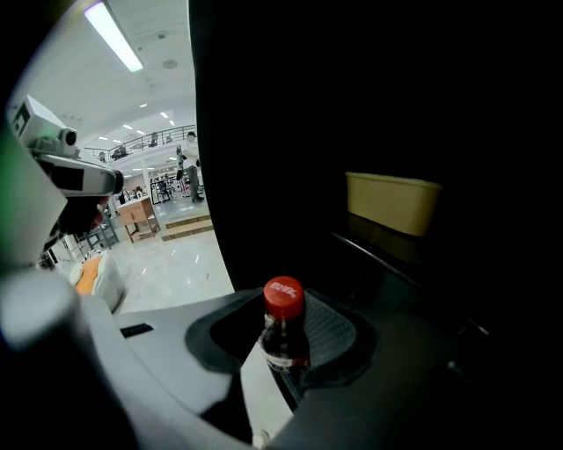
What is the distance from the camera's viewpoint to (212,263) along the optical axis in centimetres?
143.9

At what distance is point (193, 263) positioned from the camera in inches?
56.18

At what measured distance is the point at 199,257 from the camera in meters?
1.525

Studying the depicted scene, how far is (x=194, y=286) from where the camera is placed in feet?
3.642

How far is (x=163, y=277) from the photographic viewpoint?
116.9 cm

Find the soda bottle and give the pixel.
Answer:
(284, 342)

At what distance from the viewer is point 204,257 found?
1.546 meters

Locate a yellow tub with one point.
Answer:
(391,203)

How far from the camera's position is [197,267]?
1.361m

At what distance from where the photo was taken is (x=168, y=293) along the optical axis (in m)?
0.986

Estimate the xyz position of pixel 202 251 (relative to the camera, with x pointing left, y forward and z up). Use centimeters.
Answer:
(110.2, 165.0, -36.7)
